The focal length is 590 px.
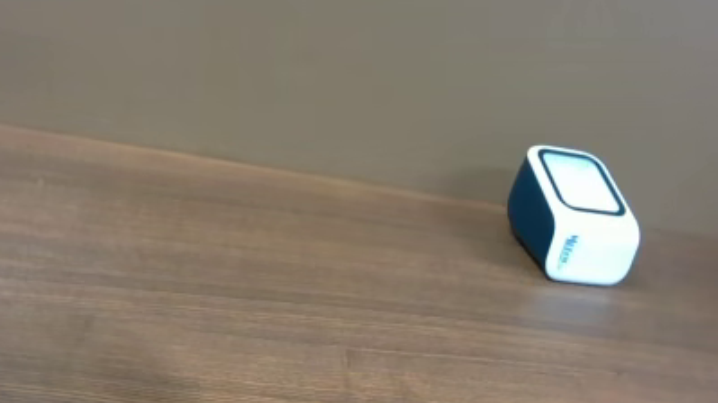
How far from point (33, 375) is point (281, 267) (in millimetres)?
201

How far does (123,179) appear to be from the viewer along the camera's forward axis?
531 mm

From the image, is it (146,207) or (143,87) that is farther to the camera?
(143,87)

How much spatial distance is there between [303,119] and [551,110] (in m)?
0.26

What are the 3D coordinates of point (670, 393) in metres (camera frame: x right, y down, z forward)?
(0.226, 0.140, 0.433)

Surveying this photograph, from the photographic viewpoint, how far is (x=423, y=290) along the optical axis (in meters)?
0.48

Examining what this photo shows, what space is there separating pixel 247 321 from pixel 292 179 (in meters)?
0.25

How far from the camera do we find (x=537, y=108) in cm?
63.4

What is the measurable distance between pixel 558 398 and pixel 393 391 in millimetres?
118

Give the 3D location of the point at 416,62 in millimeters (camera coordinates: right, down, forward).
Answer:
(56, -138, 598)

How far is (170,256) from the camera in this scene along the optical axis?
0.44m

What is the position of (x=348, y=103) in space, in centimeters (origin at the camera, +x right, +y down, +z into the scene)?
(-1.2, -10.0, 61.0)

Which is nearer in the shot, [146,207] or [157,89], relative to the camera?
[146,207]

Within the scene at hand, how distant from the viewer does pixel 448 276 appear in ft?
1.68

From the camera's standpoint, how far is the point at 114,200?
0.49 meters

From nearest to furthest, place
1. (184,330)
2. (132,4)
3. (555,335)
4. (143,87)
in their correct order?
(184,330)
(555,335)
(132,4)
(143,87)

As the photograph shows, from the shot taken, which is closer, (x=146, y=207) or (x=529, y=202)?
(x=146, y=207)

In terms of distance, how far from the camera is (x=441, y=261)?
1.735 ft

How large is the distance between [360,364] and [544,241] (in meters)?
0.24

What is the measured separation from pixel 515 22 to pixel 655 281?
11.45 inches

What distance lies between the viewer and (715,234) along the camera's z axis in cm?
73.2

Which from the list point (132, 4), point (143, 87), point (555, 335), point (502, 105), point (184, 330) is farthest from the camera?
point (502, 105)

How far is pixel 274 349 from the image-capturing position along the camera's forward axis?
14.63 inches
